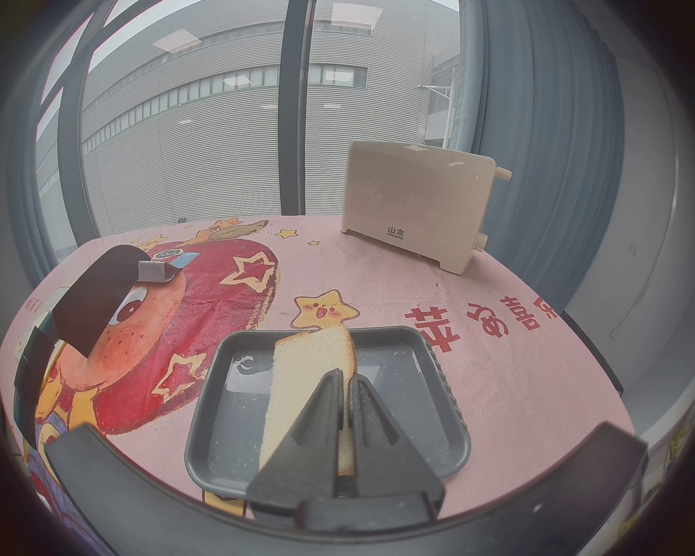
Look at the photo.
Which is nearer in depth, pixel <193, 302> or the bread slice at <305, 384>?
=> bread slice at <305, 384>
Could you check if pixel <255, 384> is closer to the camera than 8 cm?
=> No
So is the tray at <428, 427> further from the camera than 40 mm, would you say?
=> Yes
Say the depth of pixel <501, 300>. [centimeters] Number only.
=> 21
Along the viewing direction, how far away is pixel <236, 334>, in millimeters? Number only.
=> 127
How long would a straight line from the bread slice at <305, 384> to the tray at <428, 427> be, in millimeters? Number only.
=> 80
